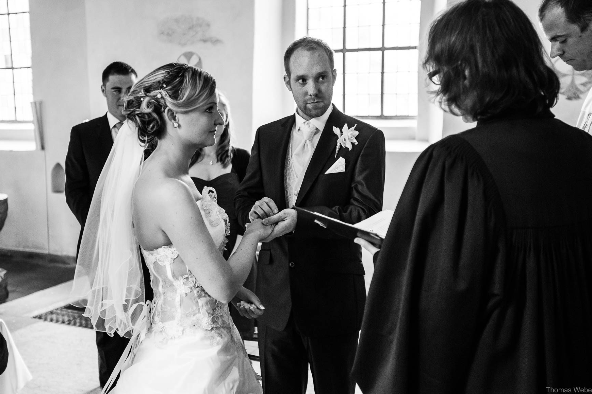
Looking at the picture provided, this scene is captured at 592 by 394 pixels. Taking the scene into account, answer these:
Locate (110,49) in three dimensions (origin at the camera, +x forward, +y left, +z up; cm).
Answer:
(624, 212, 169)

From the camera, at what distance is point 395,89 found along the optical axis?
19.3 feet

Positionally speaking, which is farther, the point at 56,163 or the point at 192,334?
the point at 56,163

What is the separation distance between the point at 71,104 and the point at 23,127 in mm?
1684

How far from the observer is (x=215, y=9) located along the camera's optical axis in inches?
224

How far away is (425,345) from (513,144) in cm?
55

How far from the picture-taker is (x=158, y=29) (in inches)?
235

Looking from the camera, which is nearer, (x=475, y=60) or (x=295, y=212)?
(x=475, y=60)

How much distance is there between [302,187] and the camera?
8.39 ft

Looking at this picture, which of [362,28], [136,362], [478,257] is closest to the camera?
[478,257]

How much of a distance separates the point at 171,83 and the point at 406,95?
423 centimetres

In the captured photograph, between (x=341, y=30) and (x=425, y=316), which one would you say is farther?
(x=341, y=30)

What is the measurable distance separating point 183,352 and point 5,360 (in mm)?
1074

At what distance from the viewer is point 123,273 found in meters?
2.29

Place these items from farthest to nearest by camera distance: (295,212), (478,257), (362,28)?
1. (362,28)
2. (295,212)
3. (478,257)

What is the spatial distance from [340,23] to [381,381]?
513cm

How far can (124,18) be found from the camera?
611 centimetres

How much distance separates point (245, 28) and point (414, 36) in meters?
1.76

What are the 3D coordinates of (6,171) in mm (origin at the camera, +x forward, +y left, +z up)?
(7221, 3835, 345)

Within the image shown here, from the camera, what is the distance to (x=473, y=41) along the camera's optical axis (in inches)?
53.5

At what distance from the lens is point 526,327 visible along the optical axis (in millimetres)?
1336

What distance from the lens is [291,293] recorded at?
8.32 ft

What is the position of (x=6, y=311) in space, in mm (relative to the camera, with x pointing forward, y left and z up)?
(5206, 2757, -1098)
